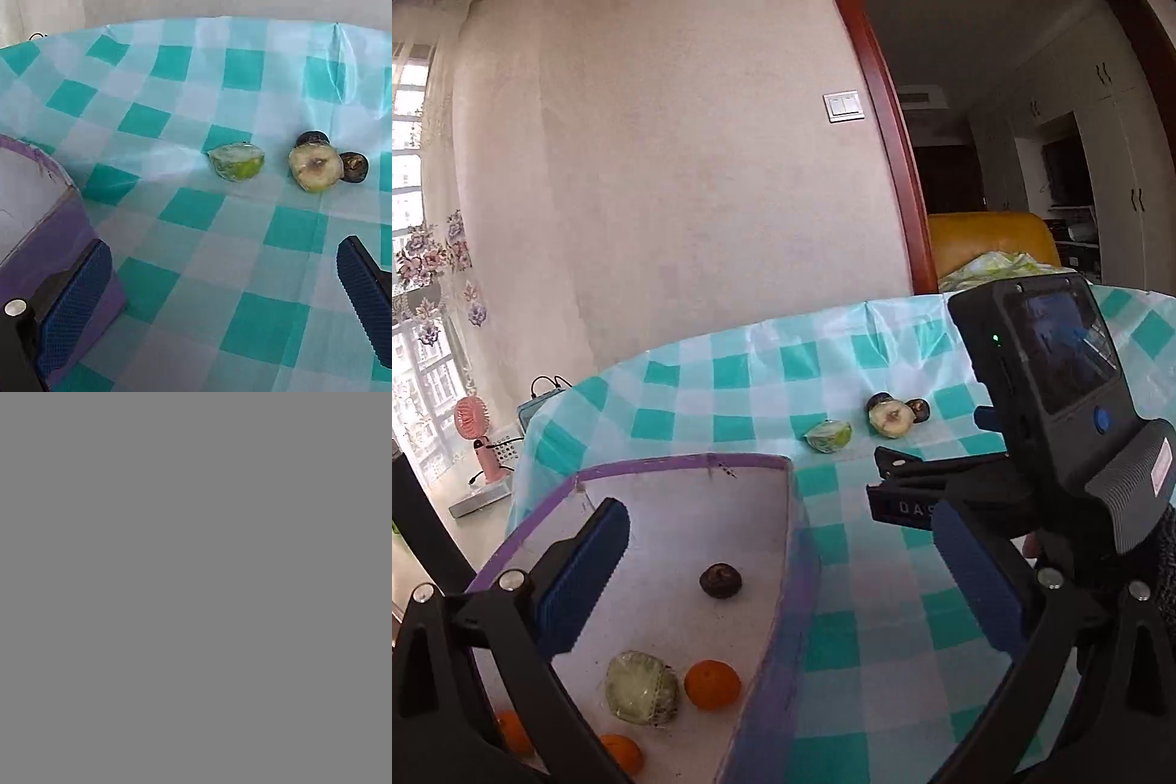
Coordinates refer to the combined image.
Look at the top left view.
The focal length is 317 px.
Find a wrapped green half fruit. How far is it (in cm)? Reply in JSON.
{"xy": [236, 160], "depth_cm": 35.0}
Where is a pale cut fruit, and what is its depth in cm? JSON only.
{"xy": [316, 168], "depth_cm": 34.6}
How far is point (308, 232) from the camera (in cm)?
29.8
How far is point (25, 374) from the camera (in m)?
0.044
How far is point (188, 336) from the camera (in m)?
0.211
